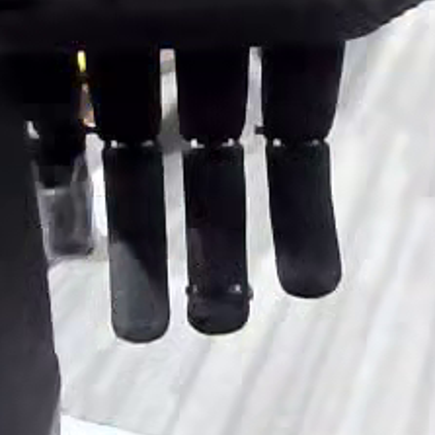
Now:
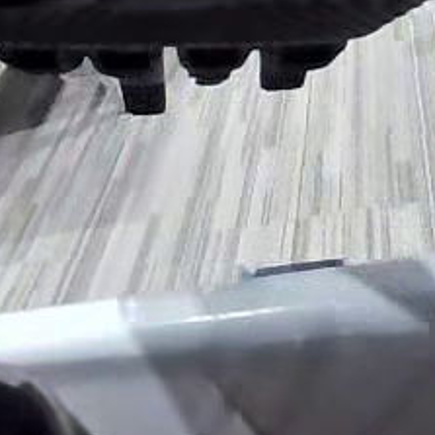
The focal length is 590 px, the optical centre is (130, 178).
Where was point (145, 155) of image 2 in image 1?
hidden
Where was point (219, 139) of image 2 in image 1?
[377, 182]
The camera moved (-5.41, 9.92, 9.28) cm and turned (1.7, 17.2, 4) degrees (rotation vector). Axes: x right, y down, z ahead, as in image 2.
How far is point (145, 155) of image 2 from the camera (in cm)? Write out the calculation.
In image 1: hidden, so can't triangulate
Depth ≈ 123.8 cm
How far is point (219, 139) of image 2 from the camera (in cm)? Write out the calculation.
In image 1: (377, 182)
Lens distortion: small
With the camera's turn undone = (377, 182) rotated by (-1.7, -17.2, -4) degrees = (187, 189)
Parallax in y = 189 − 139 = 50 px
Pixels from centre = 189 − 178 = 11 px
Depth = (focal length × move down − pixels from centre × move ahead) / parallax = (590 × 9.92 − 11 × 9.28) / 50 = (5852.8 − 102.08) / 50 = 5750.72 / 50 = 115.0 cm
